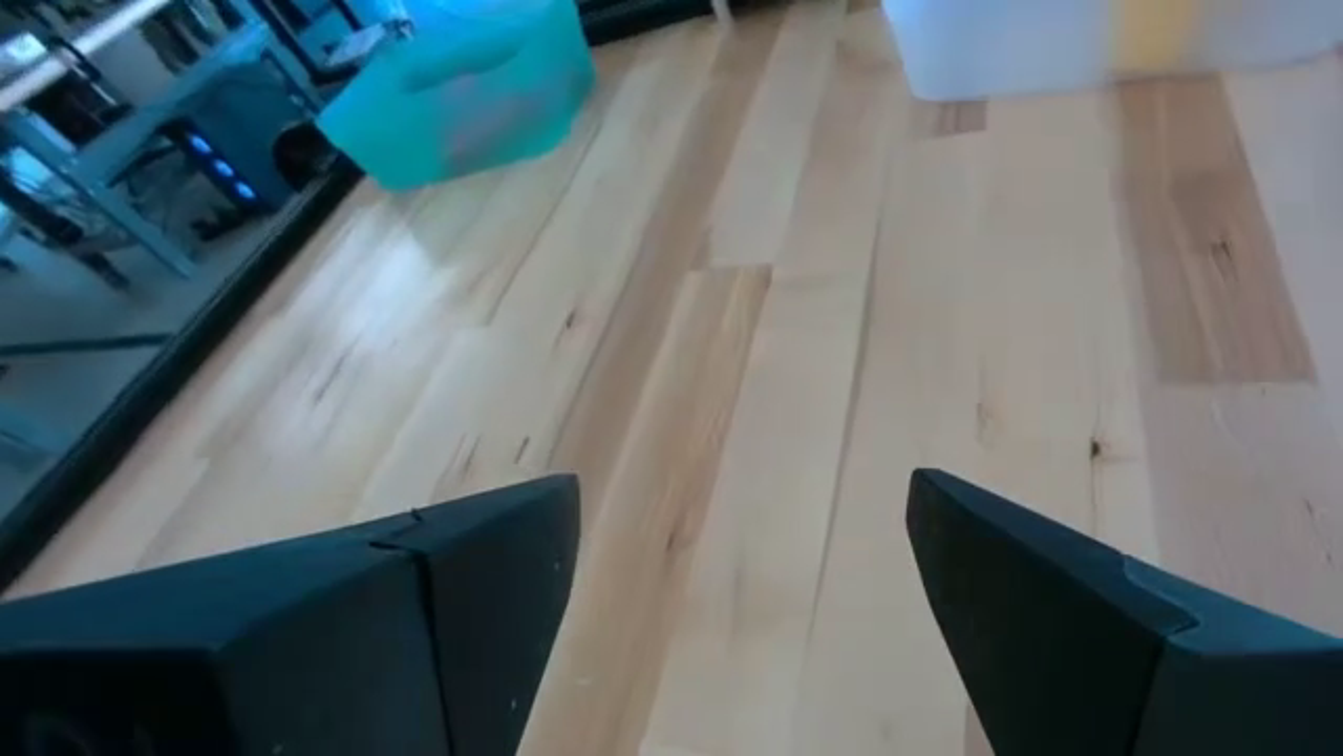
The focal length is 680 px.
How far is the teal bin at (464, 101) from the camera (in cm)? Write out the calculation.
Real size ≈ 20.9 cm
Edges: (319, 125), (589, 52)
Apparent size = √((589 - 319)² + (125 - 52)²) = 280 px
Distance = focal length × real size / apparent size = 680 × 20.9 / 280 = 50.8 cm
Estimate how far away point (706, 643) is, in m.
0.213
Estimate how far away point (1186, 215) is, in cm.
24.8
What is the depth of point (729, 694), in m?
0.201
